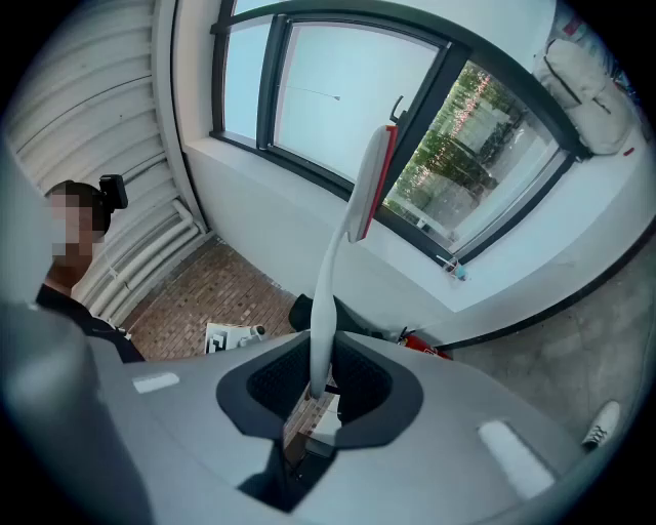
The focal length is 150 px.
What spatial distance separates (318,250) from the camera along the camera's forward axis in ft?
2.992

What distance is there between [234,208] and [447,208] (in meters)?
1.505

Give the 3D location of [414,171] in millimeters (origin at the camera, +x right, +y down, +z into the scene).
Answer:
(465, -485, 708)

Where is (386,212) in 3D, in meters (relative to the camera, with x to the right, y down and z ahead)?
(0.341, -0.284, 0.852)

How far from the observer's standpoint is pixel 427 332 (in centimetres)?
90.3

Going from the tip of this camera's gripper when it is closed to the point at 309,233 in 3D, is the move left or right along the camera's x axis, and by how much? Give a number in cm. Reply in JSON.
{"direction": "left", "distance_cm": 10.2}

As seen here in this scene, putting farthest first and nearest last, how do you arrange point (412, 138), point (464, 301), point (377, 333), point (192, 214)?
point (192, 214) → point (377, 333) → point (464, 301) → point (412, 138)

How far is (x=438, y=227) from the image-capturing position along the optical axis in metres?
0.832

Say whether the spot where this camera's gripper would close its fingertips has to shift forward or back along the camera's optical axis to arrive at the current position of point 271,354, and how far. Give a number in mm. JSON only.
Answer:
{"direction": "back", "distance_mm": 34}

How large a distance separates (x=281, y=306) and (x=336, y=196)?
1275mm

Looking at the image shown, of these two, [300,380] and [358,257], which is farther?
[358,257]

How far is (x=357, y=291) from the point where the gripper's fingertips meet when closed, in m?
0.925

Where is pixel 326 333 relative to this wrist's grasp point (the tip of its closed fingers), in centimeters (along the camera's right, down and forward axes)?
(0.6, -0.4, -0.7)

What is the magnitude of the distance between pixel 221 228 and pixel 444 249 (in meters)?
2.120

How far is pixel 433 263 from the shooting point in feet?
2.612

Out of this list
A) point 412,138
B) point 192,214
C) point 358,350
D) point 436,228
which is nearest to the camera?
point 358,350

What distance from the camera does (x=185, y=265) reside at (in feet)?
4.925

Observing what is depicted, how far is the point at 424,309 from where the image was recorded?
77.2cm

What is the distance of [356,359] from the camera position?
7.9 centimetres

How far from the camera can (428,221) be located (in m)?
0.845

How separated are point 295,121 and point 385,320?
58.47 inches

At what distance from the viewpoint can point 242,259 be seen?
1.759m

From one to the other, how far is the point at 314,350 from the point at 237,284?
182.3cm

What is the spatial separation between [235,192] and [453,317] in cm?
159.7

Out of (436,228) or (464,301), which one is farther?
(436,228)

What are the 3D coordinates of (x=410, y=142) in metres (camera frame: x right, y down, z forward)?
(0.367, -0.535, 0.545)

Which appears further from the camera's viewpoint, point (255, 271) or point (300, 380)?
point (255, 271)
